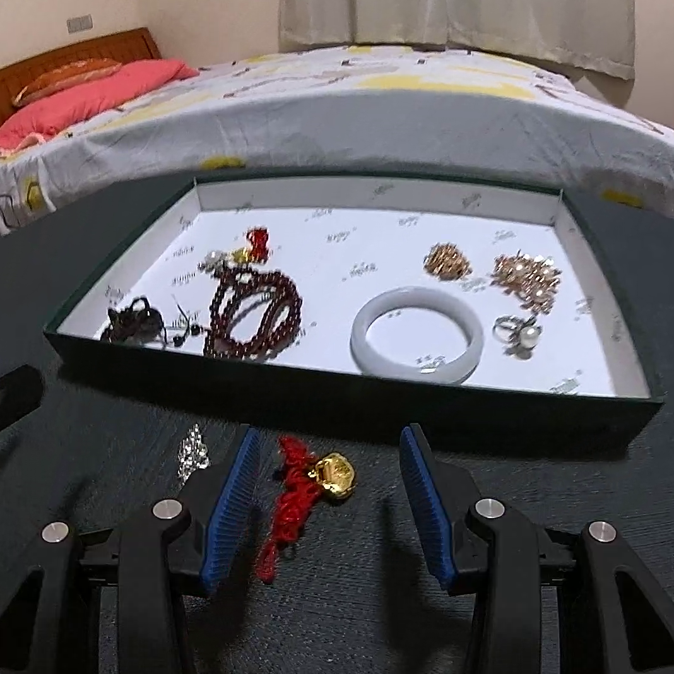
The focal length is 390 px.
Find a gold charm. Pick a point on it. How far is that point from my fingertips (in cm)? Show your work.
Where the fingertips would meet: at (333, 445), depth: about 12.9 cm
Gold charm: at (335, 473), depth: about 14.9 cm
Forward = object depth - fingertip depth = 14.9 - 12.9 = 2.0 cm
Right of the fingertips: about 0.1 cm
Down from the fingertips: about 1.8 cm
Distance = sqrt(forward^2 + right^2 + down^2) = sqrt(2.0^2 + 0.1^2 + 1.8^2) = 2.7 cm
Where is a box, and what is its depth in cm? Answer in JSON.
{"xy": [353, 237], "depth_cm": 28.3}
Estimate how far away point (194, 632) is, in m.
0.11
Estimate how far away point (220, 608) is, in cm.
11.6
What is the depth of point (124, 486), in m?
0.15
